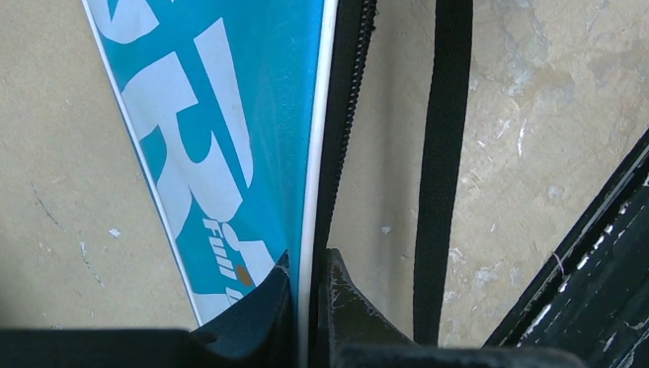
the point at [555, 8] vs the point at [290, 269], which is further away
the point at [555, 8]
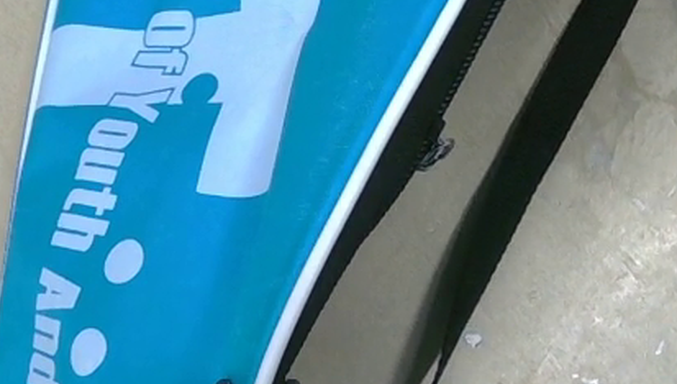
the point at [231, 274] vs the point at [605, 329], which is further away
the point at [605, 329]
